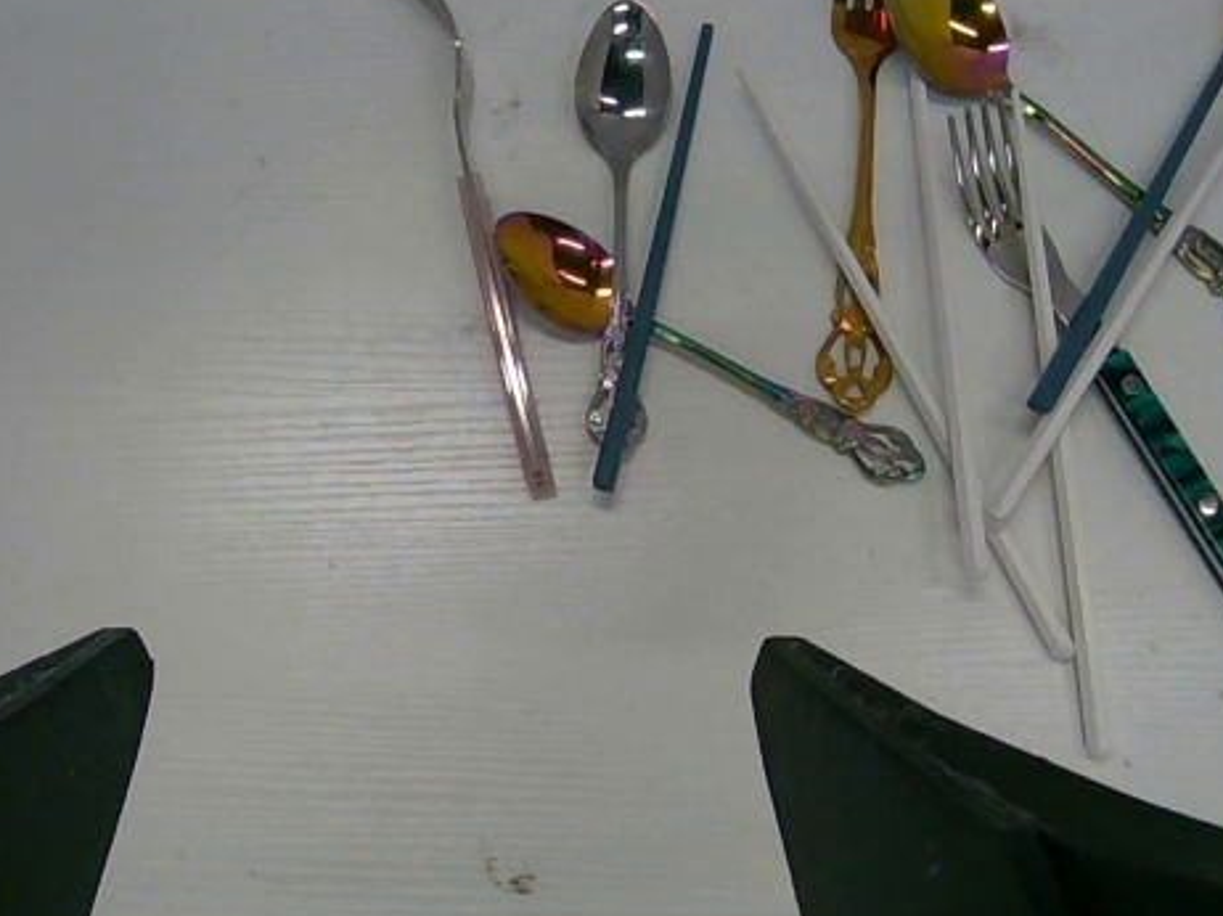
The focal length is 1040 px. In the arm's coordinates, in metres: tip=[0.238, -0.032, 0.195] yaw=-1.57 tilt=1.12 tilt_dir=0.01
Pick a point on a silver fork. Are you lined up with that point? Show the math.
Silver fork: at (477, 215)
Going straight down, the gripper lands at: (481, 728)
Offset right in the image ≈ -0.003 m
Offset up in the image ≈ 0.175 m
Image right, in the arm's axes = (cos(yaw), sin(yaw)) = (cos(-1.57), sin(-1.57)) = (0.001, -1.000)
Image up, in the arm's axes = (-sin(yaw), cos(yaw)) = (1.000, 0.001)
Move = offset right × image right + offset up × image up = -0.003 × (0.001, -1.000) + 0.175 × (1.000, 0.001) = (0.175, 0.003) m
New position = tip + move = (0.238, -0.032) + (0.175, 0.003) = (0.413, -0.029) m
Distance to move = √(0.175² + 0.003²) = 0.175 m
Lined up (within 0.02 m)? 0.175 ≥ 0.02, so no
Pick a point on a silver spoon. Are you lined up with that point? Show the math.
Silver spoon: at (623, 78)
Going straight down, the gripper lands at: (481, 728)
Offset right in the image ≈ 0.048 m
Offset up in the image ≈ 0.222 m
Image right, in the arm's axes = (cos(yaw), sin(yaw)) = (cos(-1.57), sin(-1.57)) = (0.001, -1.000)
Image up, in the arm's axes = (-sin(yaw), cos(yaw)) = (1.000, 0.001)
Move = offset right × image right + offset up × image up = 0.048 × (0.001, -1.000) + 0.222 × (1.000, 0.001) = (0.222, -0.048) m
New position = tip + move = (0.238, -0.032) + (0.222, -0.048) = (0.460, -0.080) m
Distance to move = √(0.222² + (-0.048)²) = 0.227 m
Lined up (within 0.02 m)? 0.227 ≥ 0.02, so no
